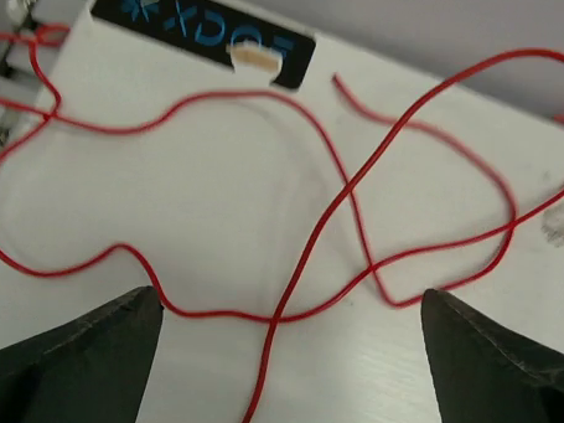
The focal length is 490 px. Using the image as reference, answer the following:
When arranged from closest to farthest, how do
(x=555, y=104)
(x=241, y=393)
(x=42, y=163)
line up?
1. (x=241, y=393)
2. (x=42, y=163)
3. (x=555, y=104)

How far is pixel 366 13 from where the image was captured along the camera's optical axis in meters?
0.242

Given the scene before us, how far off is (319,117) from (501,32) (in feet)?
0.303

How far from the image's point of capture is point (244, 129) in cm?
24.2

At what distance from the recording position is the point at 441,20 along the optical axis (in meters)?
0.230

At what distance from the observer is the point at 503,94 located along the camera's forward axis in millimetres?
260

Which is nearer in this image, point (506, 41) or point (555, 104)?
point (506, 41)

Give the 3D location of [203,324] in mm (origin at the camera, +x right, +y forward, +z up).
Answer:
(-35, 217, -51)

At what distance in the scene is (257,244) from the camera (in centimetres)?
22.8

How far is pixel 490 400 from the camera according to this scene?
0.091m

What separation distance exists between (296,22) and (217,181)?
9.6cm

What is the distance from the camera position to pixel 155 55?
249mm

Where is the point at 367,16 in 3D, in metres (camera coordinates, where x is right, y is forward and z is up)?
(0.042, 0.245, 0.096)

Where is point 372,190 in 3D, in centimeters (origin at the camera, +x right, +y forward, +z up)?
(4.5, 23.9, 1.0)

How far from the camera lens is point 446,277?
0.757 feet

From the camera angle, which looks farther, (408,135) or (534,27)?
(408,135)

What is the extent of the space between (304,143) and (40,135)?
0.124 meters

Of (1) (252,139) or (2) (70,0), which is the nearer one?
(1) (252,139)

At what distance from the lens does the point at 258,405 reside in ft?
0.687

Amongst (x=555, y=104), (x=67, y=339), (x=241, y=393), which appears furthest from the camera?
(x=555, y=104)

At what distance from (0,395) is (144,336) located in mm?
64

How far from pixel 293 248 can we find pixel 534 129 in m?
0.146

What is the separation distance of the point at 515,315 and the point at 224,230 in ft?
0.480
